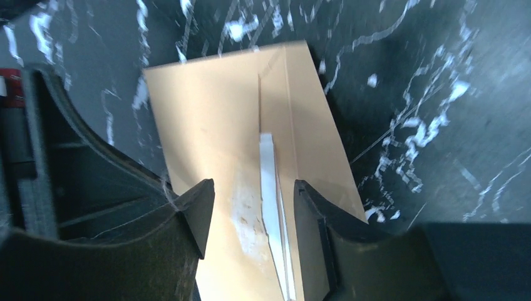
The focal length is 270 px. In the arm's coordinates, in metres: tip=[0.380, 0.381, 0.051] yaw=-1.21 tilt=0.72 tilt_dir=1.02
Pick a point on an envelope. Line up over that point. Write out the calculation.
Envelope: at (242, 94)
Where the gripper would land: (274, 168)
Error right in the picture ≈ -0.022 m
Error up in the picture ≈ 0.046 m
Picture right, in the arm's axes = (cos(yaw), sin(yaw)) = (cos(-1.21), sin(-1.21)) = (0.353, -0.936)
Picture up, in the arm's axes = (-sin(yaw), cos(yaw)) = (0.936, 0.353)
Move = error right · picture right + error up · picture up = -0.022 · (0.353, -0.936) + 0.046 · (0.936, 0.353) = (0.035, 0.037) m
New position = tip + move = (0.380, 0.381) + (0.035, 0.037) = (0.415, 0.418) m
Distance to move = √(0.035² + 0.037²) = 0.051 m
Already lined up (within 0.02 m)? 0.051 ≥ 0.02, so no
